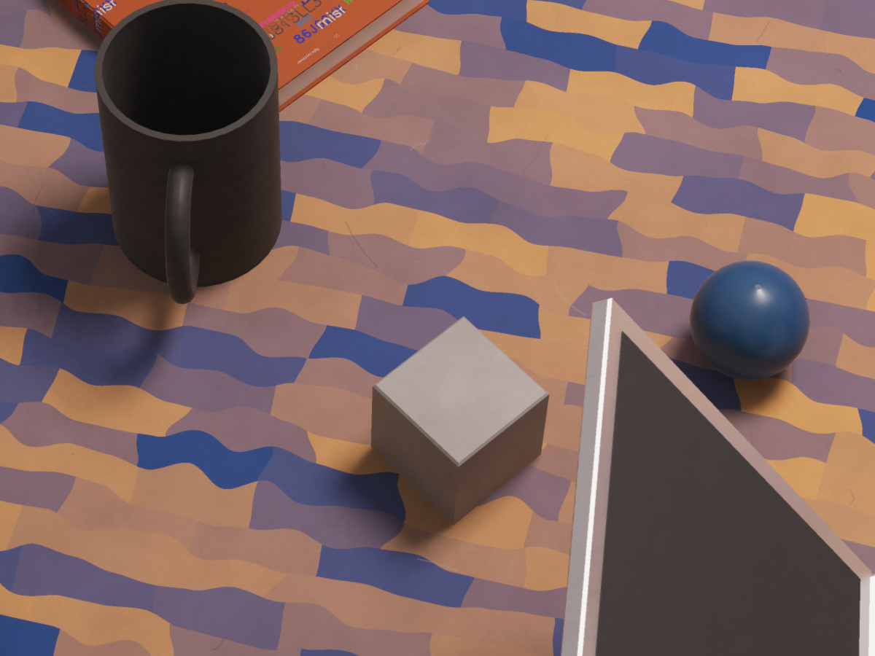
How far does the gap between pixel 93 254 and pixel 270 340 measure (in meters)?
0.089

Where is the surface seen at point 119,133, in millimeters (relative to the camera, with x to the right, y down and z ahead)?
(-128, -79, 1038)

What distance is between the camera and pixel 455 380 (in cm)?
103.2

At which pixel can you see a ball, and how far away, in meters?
(749, 320), 1.058 meters

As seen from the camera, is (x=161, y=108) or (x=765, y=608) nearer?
(x=765, y=608)

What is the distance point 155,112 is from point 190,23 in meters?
0.057

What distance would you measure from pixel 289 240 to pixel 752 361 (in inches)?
8.34

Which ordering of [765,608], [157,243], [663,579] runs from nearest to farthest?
[663,579] → [765,608] → [157,243]

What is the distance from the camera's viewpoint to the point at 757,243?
1.135 m

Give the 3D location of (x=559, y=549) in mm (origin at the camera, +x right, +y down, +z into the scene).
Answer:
(50, 91, 1049)

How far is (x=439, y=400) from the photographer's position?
1.027 meters

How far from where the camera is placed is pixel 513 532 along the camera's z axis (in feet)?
3.453

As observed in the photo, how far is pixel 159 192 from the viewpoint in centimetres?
105.7

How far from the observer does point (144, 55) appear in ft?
3.546

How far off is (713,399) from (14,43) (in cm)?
36.2

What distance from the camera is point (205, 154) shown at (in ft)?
3.392

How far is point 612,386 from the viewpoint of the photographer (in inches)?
34.53

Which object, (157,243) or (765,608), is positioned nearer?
(765,608)
